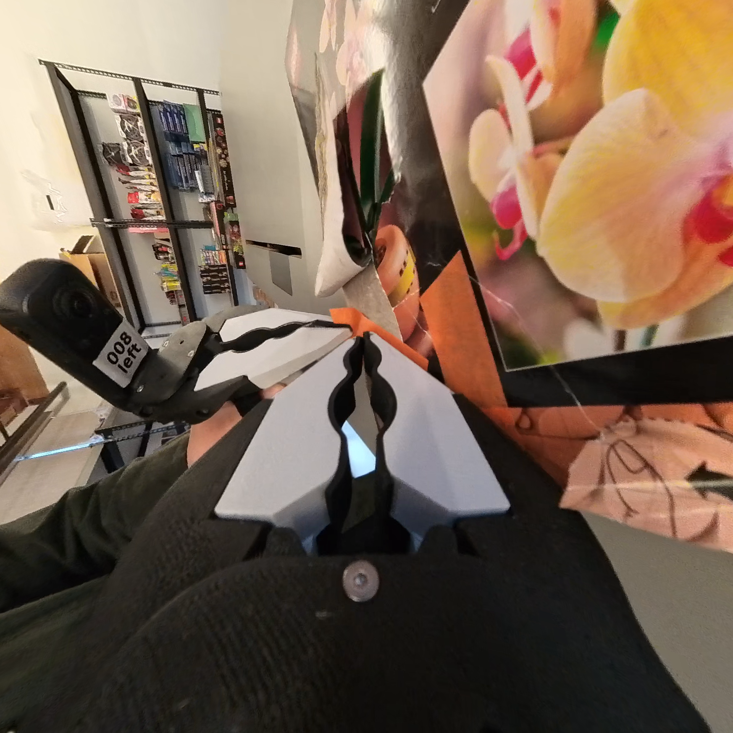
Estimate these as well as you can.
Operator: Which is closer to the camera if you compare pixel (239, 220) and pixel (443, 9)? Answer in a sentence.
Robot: Of the two, pixel (239, 220) and pixel (443, 9), the one nearest the camera is pixel (443, 9).
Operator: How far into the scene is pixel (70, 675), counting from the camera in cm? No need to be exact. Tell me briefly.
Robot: The range from the camera to pixel (70, 675) is 4 centimeters.
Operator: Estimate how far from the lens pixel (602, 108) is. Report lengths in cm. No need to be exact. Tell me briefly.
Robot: Pixel (602, 108) appears at a camera distance of 5 centimeters.
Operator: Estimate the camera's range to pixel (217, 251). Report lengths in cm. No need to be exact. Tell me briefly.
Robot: The photo places pixel (217, 251) at a depth of 363 centimeters.
